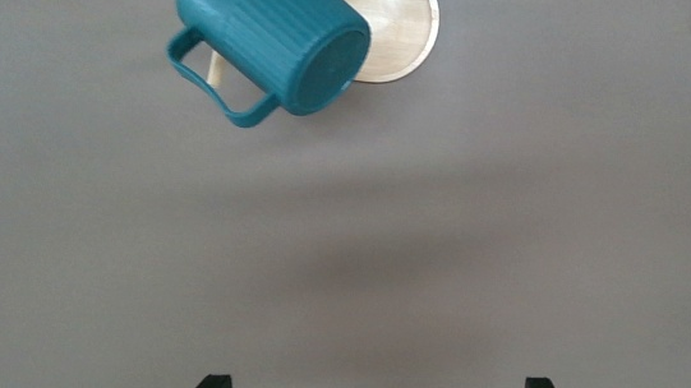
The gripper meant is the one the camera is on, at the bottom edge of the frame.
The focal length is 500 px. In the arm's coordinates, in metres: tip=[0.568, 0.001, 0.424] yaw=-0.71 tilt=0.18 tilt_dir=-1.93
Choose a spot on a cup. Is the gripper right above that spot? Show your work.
Cup: pixel (248, 1)
Spot straight below the gripper: (379, 157)
Offset right in the picture: about -0.073 m
Offset up in the picture: about 0.142 m
Picture right, in the arm's axes = (cos(yaw), sin(yaw)) = (cos(-0.71), sin(-0.71)) = (0.758, -0.652)
Picture up, in the arm's axes = (-sin(yaw), cos(yaw)) = (0.652, 0.758)
Move = offset right * picture right + offset up * picture up = -0.073 * (0.758, -0.652) + 0.142 * (0.652, 0.758) = (0.037, 0.155) m
Goal = tip + move = (0.568, 0.001) + (0.037, 0.155) = (0.605, 0.156) m
Length of the move = sqrt(0.037^2 + 0.155^2) = 0.159 m
Lined up (within 0.02 m)? 0.159 >= 0.02, so no
